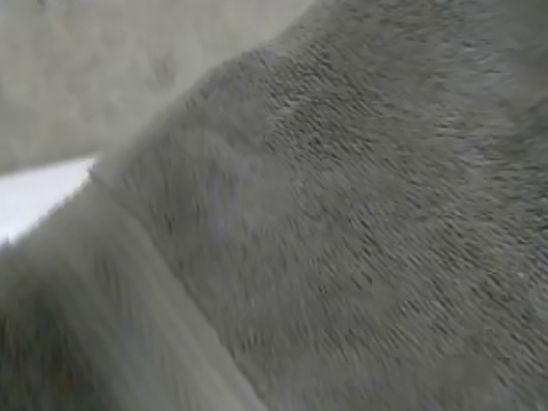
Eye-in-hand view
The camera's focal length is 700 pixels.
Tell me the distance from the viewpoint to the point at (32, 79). Approx. 24.6 in.
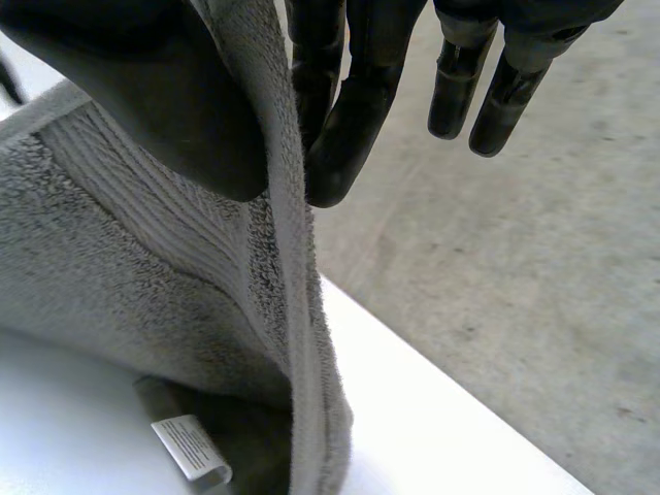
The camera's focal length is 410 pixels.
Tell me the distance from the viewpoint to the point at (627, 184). Approx. 19.9 in.
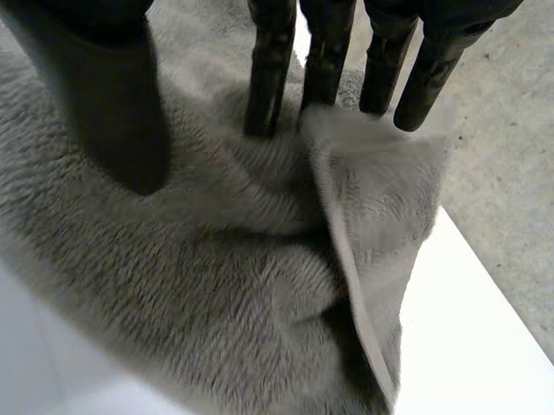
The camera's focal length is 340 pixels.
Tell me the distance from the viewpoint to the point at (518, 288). Approx. 18.8 in.
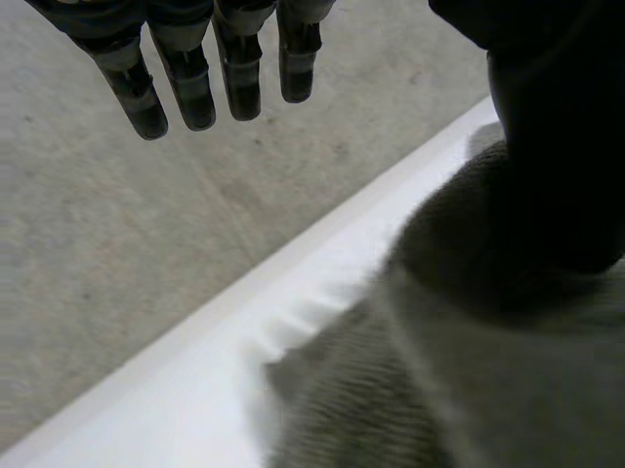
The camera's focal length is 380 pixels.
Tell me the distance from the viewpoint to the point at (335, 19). Approx. 24.8 in.
